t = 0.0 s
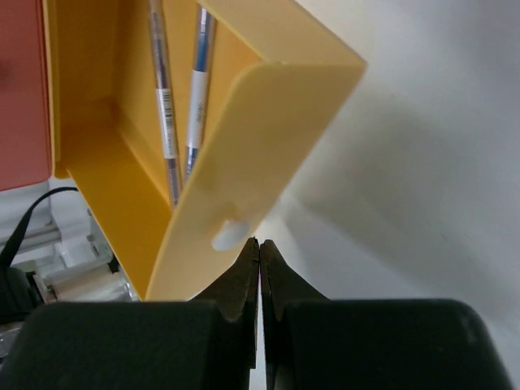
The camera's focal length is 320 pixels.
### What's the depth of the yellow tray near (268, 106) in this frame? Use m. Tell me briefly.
I'd say 0.103 m.

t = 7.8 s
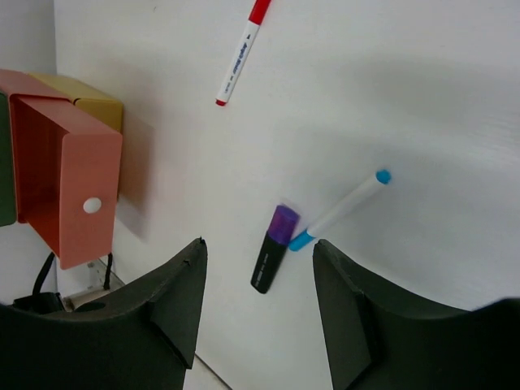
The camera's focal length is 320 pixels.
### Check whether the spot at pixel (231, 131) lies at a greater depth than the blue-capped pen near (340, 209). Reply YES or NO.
YES

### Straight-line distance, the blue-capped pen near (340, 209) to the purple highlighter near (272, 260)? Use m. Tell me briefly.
0.094 m

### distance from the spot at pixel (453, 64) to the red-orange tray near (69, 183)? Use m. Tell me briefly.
0.385 m

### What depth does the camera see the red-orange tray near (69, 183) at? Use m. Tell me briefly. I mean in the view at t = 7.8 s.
Close to 0.358 m.

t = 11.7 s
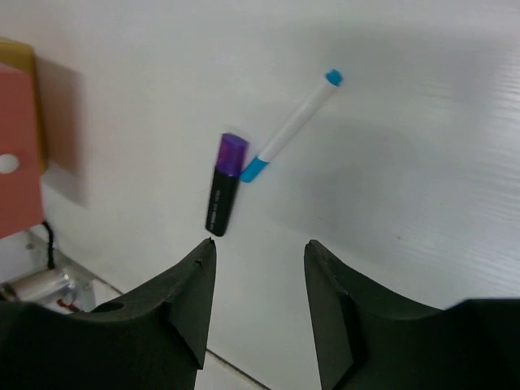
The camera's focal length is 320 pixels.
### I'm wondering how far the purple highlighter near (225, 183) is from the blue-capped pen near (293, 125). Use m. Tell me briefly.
My estimate is 0.083 m.

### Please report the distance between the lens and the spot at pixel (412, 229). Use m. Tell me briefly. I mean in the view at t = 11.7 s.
0.233 m from the camera.

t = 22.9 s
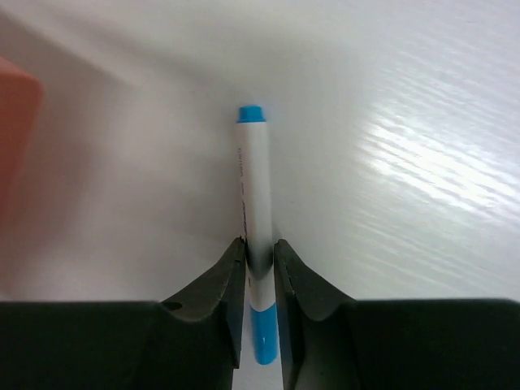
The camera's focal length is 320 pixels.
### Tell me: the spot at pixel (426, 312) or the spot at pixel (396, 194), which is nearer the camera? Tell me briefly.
That would be the spot at pixel (426, 312).

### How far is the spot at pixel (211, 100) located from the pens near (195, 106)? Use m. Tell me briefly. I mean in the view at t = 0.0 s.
About 0.011 m.

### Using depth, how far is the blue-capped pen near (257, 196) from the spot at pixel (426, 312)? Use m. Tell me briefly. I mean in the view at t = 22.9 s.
I'd say 0.100 m.

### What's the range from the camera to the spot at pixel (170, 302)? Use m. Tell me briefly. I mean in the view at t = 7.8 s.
Depth: 0.088 m.

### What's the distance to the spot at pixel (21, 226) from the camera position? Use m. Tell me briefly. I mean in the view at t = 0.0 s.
0.348 m, roughly.

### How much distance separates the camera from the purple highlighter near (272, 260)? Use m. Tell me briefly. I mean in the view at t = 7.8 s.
Its depth is about 0.334 m.

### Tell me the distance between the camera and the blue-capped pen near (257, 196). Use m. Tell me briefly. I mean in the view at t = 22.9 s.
The blue-capped pen near (257, 196) sits about 0.130 m away.

